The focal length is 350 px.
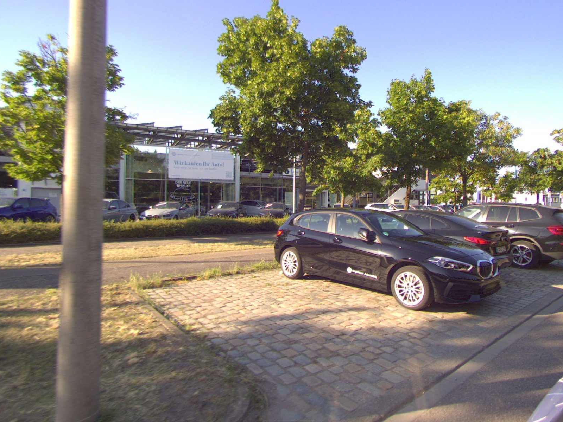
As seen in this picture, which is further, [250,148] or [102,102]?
[250,148]

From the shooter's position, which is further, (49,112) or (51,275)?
(49,112)

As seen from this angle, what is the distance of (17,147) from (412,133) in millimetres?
17050

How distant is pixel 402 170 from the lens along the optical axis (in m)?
16.5

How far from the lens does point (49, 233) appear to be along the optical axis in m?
11.1

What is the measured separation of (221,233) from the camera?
49.0 ft

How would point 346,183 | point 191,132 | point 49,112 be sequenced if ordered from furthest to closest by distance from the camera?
point 191,132, point 346,183, point 49,112

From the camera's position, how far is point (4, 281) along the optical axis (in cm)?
606

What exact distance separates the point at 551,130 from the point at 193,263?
2497 centimetres

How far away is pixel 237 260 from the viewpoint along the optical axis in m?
8.63

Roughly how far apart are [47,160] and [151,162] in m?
21.5

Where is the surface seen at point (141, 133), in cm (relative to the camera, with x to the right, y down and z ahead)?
(-1331, -709, 3349)

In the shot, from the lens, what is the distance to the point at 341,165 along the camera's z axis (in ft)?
65.3

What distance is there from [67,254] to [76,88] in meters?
8.13

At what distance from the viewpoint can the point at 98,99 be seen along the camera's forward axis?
7.14 ft

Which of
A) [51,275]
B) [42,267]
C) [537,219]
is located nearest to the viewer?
[51,275]

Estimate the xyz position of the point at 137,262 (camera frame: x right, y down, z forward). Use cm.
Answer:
(-328, 113, 804)

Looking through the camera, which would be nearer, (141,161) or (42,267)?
(42,267)

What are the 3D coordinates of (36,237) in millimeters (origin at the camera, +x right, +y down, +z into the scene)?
(-7505, 797, 10896)

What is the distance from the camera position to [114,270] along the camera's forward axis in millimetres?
7193

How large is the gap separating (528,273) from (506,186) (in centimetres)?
2333

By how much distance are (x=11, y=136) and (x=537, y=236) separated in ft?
47.7

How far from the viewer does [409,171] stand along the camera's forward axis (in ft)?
54.2
